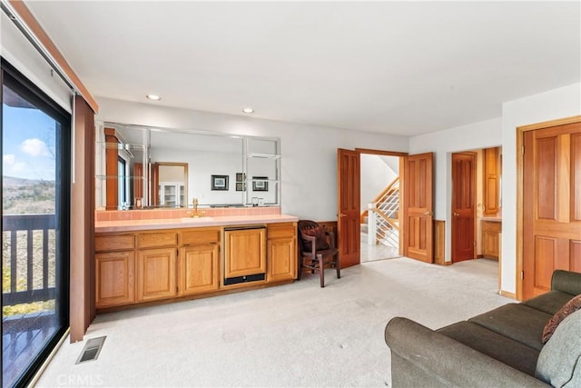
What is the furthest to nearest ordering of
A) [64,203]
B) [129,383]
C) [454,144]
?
1. [454,144]
2. [64,203]
3. [129,383]

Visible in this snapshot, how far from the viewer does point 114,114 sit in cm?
326

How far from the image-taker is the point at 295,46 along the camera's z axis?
205 cm

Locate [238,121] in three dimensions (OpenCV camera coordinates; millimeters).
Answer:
(-770, -1071, 3947)

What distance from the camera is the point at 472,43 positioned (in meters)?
1.99

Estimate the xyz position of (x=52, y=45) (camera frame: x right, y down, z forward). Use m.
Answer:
(-1.52, -0.94, 1.70)

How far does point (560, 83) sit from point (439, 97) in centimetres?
108

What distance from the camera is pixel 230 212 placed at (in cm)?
387

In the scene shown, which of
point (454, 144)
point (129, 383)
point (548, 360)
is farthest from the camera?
point (454, 144)

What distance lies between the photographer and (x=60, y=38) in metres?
1.96

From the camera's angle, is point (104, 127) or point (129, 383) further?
point (104, 127)

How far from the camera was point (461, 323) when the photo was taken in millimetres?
1717

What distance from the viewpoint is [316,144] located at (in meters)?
4.51

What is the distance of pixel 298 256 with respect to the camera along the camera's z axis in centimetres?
385

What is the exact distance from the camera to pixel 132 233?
282 centimetres

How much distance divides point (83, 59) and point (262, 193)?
8.37ft

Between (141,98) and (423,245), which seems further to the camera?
(423,245)

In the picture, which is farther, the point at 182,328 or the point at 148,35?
the point at 182,328

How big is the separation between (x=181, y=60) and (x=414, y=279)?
13.1ft

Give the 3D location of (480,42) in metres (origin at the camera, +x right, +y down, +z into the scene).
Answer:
(1.41, -1.12, 1.98)

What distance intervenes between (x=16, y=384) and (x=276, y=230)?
254 centimetres

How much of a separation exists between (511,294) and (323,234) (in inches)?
95.4

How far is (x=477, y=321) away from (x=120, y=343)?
2719 millimetres
